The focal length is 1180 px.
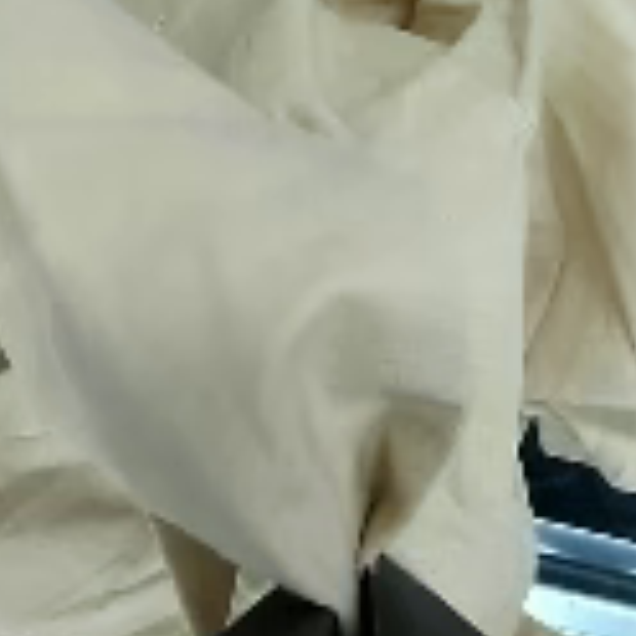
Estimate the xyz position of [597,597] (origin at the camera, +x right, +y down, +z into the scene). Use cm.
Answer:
(10.1, 10.1, 41.5)

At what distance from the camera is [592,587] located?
0.414 meters

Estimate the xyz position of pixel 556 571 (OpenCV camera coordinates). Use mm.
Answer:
(86, 91, 415)

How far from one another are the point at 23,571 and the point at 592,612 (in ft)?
0.664

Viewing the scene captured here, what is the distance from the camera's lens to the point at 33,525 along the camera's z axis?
35.4cm

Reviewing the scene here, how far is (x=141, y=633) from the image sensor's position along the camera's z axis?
358 millimetres

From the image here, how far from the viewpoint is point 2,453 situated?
14.19 inches

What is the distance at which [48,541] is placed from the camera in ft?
1.157

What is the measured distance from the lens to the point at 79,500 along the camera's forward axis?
35.8 cm

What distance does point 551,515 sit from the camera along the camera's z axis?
1.347 ft

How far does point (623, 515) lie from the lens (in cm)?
40.9

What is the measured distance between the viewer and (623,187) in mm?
318

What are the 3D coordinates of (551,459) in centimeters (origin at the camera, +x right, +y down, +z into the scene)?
(8.1, 4.9, 40.5)
